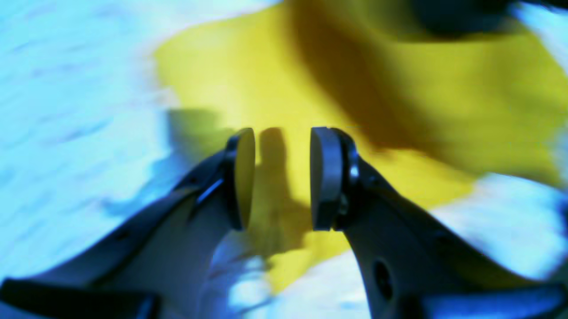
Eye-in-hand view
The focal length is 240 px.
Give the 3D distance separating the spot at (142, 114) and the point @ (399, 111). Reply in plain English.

I get 20.6 centimetres.

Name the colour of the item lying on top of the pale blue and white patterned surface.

yellow

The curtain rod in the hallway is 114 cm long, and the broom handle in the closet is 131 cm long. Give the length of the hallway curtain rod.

114 cm

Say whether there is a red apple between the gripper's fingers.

No, there is no red apple between the fingers.

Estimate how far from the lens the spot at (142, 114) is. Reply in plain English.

18.8 centimetres or so.

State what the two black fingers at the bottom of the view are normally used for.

gripping and picking up objects

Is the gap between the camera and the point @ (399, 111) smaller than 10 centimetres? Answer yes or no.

No

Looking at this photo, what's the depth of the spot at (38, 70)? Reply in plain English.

Its depth is about 18.0 centimetres.

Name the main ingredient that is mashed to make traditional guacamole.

avocado

